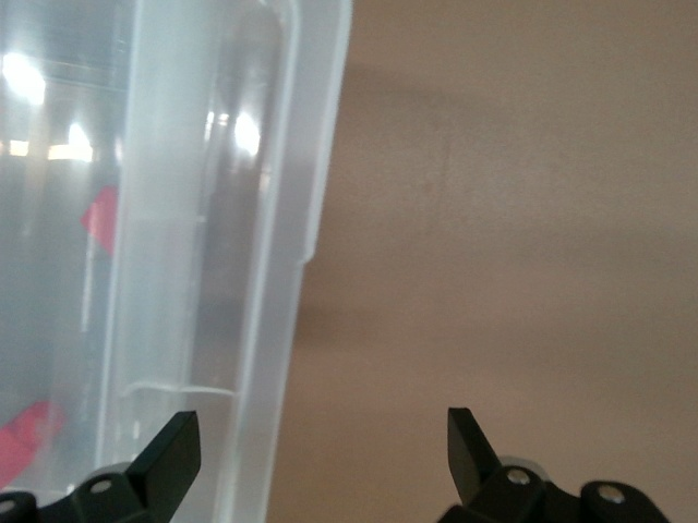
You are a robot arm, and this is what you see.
[request] Could you estimate how far the spot at pixel (37, 131) is from the camera?
[reply] 28.1cm
[request] Determine whether the spot at pixel (320, 343) is located at a distance greater than 50cm from the camera. Answer yes or no.
[reply] no
[request] Depth reading at the spot at pixel (640, 339)?
[reply] 34.1cm
[request] Along the viewing direction, how far away is the spot at pixel (430, 313)?
[reply] 32.2cm
[request] Straight-line distance, the spot at pixel (298, 117) to the spot at pixel (640, 339)?
[reply] 33.2cm
